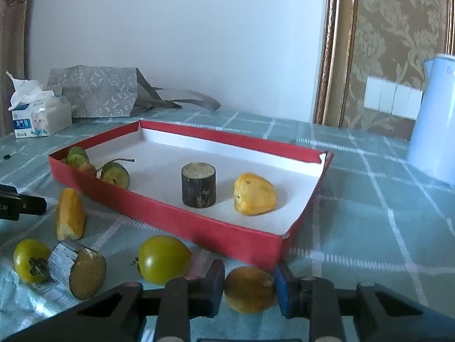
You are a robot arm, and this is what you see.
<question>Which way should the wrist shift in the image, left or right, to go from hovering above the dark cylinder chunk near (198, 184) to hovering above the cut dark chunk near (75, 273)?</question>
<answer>Left.</answer>
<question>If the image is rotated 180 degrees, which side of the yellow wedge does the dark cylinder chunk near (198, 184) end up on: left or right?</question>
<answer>Left.</answer>
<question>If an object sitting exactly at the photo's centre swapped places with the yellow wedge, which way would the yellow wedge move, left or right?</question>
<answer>Right.</answer>
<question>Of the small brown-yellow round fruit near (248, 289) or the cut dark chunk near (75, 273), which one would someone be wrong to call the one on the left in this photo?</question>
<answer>The small brown-yellow round fruit.</answer>
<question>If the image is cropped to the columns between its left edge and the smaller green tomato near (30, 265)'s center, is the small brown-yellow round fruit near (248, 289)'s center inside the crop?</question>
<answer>No.</answer>
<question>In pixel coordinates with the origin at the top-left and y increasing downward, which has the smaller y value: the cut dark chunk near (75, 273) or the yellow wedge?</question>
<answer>The yellow wedge.</answer>
